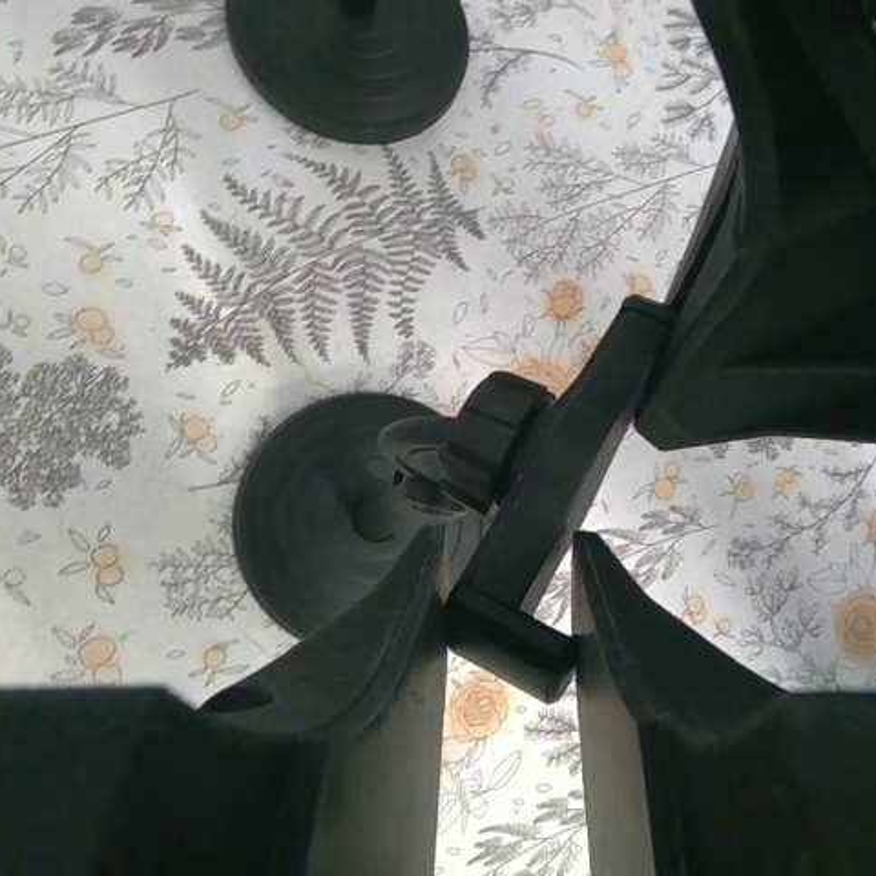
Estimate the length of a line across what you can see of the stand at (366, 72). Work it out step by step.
Actual size ≈ 10.1 cm
Edges: (245, 72), (464, 72)
Size in the image = 464 - 245 = 219 px
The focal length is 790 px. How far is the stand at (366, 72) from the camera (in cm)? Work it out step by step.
Depth = focal length · actual size / size in the image = 790 · 10.1 / 219 = 36.4 cm
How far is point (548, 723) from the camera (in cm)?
35.9
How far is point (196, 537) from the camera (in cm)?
31.9
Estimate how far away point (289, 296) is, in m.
0.345
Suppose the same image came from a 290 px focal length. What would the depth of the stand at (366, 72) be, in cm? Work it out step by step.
Depth = focal length · actual size / size in the image = 290 · 10.1 / 219 = 13.4 cm
